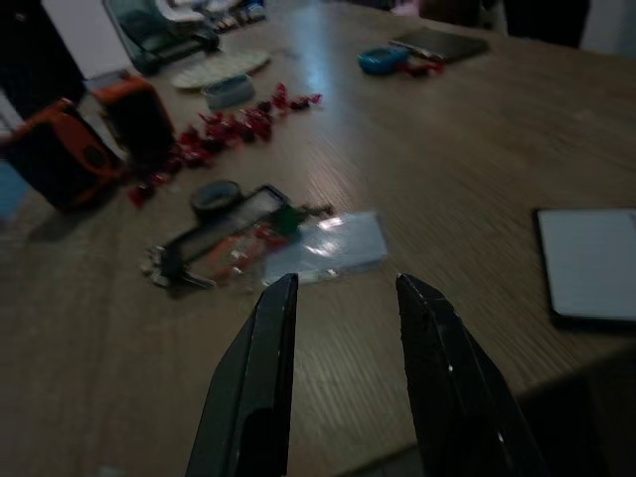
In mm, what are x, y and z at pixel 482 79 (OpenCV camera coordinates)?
(185, -184, 467)

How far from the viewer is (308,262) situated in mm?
286

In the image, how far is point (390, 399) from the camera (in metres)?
0.197

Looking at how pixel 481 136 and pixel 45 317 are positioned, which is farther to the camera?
pixel 481 136

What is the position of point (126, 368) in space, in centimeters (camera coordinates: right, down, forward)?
(-12.2, 8.0, 25.0)

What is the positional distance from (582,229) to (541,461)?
0.744 ft

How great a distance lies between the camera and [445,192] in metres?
0.315

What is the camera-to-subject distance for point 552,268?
0.753ft

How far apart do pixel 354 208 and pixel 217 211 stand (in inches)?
4.72

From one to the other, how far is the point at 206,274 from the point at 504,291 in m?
0.201

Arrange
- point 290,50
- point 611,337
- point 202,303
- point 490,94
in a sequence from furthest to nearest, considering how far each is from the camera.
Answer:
1. point 290,50
2. point 490,94
3. point 202,303
4. point 611,337

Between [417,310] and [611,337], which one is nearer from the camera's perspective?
[417,310]

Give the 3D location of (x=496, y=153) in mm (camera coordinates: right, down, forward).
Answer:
(147, -72, 341)

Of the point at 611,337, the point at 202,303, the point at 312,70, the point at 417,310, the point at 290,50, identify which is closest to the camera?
the point at 417,310

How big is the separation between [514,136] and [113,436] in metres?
0.369

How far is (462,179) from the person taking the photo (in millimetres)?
324

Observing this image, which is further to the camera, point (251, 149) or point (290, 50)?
point (290, 50)

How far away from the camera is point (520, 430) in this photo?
0.065 metres

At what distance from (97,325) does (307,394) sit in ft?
0.563

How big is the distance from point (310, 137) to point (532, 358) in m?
0.324

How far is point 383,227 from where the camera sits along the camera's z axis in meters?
0.300

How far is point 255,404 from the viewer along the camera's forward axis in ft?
0.219

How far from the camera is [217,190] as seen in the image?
0.378m
